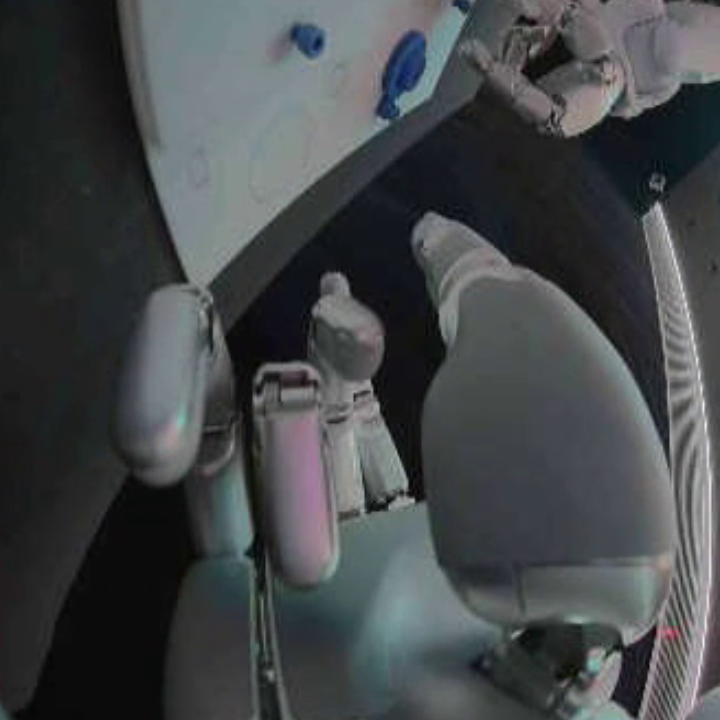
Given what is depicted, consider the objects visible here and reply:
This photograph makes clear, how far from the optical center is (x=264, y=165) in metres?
0.177

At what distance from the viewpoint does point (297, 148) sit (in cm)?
19.7

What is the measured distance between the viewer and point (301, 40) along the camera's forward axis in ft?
0.345

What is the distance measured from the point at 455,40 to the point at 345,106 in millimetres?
235

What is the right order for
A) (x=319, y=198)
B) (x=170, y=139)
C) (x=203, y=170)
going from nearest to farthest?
(x=170, y=139), (x=203, y=170), (x=319, y=198)

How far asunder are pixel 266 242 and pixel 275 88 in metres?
0.131

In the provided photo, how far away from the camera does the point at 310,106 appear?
17.5 centimetres

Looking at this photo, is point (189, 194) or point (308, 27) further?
point (189, 194)

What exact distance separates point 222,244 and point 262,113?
0.079 meters

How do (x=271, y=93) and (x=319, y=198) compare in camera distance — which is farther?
(x=319, y=198)

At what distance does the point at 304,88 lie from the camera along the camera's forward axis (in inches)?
6.12

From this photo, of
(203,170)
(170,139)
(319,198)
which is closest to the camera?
(170,139)

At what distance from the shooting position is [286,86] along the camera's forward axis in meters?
0.141

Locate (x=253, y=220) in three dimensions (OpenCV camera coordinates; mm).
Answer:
(-83, -83, 209)

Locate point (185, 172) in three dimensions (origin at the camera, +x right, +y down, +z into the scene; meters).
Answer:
(-0.089, -0.071, 0.123)

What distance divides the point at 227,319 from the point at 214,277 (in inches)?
2.80

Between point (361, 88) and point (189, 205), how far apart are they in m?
0.165

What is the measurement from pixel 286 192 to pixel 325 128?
0.053 metres

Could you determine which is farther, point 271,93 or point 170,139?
point 271,93

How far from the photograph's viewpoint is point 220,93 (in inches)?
4.28

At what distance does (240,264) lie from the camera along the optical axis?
0.785ft

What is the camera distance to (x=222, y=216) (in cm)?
17.3

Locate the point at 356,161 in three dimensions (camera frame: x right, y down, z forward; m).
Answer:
(-0.009, -0.186, 0.315)
